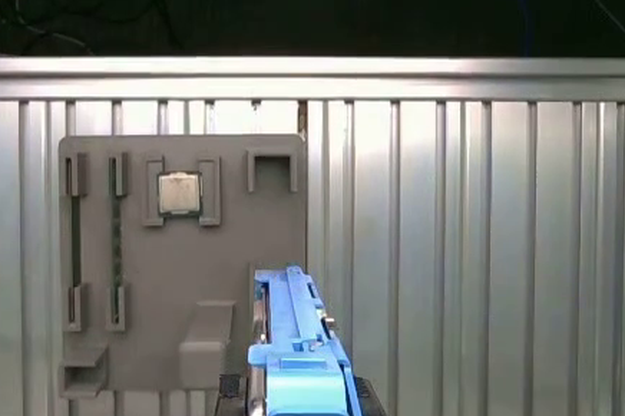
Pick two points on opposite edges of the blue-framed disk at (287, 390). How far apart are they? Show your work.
Actual span ≈ 2.6 cm
Endpoints: (248, 390), (356, 390)
Apparent span = 356 - 248 = 108 px
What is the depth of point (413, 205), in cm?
48.5
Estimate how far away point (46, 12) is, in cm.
128.8
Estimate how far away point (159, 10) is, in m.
1.288
